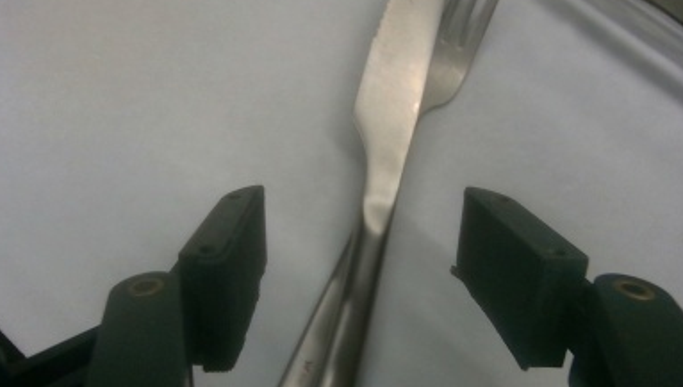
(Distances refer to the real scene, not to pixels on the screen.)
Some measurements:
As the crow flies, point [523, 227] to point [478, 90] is 7.8 cm.
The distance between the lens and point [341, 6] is 14.6 cm.
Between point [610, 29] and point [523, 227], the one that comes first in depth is point [523, 227].
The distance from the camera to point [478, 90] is 14.3 cm.
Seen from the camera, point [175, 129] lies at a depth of 14.0 cm.
